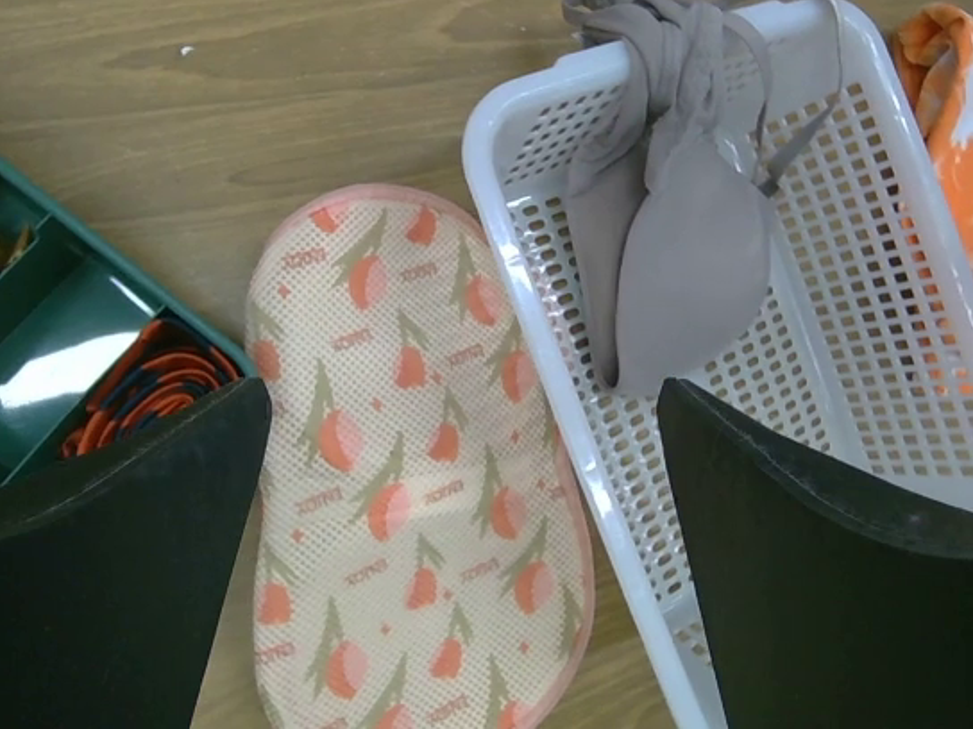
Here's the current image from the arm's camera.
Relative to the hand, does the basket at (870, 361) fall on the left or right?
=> Right.
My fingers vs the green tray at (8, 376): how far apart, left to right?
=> Left by 237 mm.
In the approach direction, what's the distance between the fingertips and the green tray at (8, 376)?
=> Approx. 117 mm.
